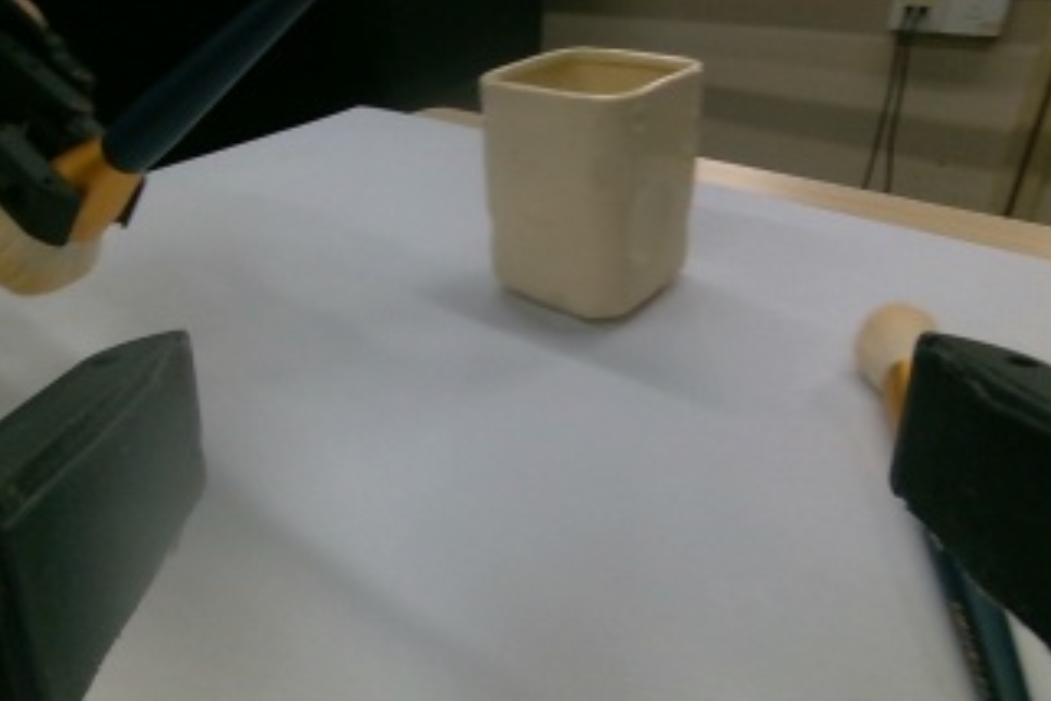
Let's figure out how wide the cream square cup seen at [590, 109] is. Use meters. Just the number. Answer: 0.094
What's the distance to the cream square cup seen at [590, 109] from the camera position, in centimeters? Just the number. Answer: 28.2
